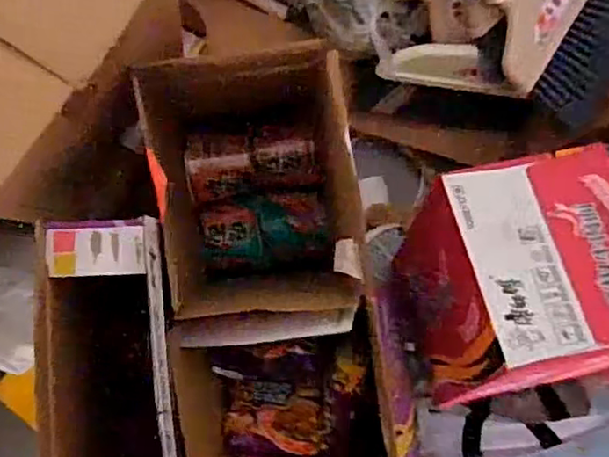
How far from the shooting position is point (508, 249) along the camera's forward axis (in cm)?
83.8

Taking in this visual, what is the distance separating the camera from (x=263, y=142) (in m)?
1.06

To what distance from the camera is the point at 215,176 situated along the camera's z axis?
106.6cm

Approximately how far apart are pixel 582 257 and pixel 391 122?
462 millimetres

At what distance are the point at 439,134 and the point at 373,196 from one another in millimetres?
164

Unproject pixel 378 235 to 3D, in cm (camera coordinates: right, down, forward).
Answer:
(12.6, 1.4, 118.6)

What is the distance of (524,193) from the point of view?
859 millimetres

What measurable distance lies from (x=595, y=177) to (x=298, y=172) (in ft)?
1.39

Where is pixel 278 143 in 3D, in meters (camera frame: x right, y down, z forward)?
(-0.047, -0.139, 1.060)

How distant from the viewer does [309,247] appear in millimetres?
1107

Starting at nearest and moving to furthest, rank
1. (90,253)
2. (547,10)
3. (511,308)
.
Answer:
(90,253), (511,308), (547,10)

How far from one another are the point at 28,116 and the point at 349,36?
21.36 inches

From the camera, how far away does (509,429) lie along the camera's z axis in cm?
109.2

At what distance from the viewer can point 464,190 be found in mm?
859

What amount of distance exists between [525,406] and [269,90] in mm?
674

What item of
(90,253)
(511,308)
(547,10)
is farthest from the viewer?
(547,10)

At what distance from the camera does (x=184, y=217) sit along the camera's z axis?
42.10 inches

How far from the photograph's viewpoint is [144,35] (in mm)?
654

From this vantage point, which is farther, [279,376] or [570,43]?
[570,43]

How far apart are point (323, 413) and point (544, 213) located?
0.38 m

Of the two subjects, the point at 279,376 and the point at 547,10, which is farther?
the point at 547,10

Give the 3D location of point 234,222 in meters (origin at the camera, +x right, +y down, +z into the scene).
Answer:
(-0.123, -0.010, 1.094)

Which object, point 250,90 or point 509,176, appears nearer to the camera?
point 509,176
